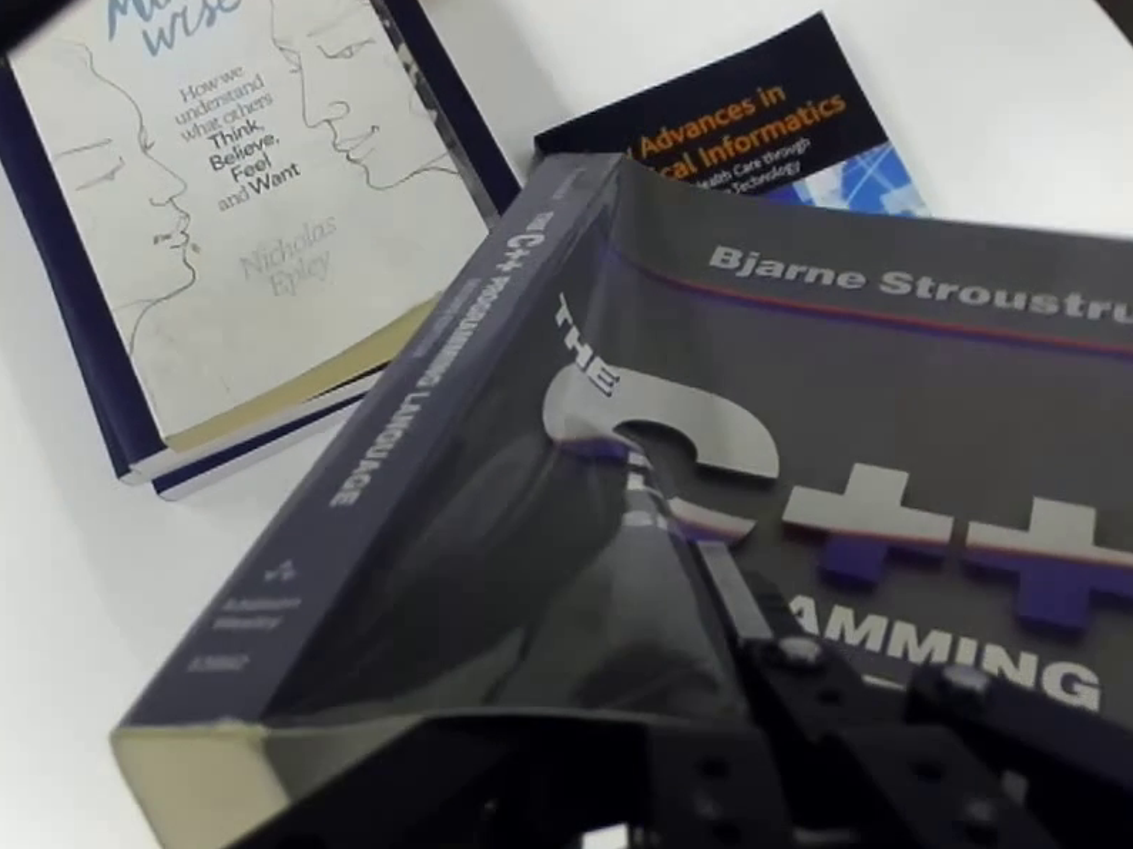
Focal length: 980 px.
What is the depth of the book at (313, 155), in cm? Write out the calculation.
Real span ≈ 19.7 cm
Endpoints: (50, 280), (461, 85)
Span in pixels = √((461 − 50)² + (280 − 85)²) = 455 px
Distance = focal length × real span ÷ span in pixels = 980 × 19.7 ÷ 455 = 42.4 cm
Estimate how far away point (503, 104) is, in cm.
49.2
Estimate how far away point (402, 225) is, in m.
0.39
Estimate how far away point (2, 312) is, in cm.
48.3
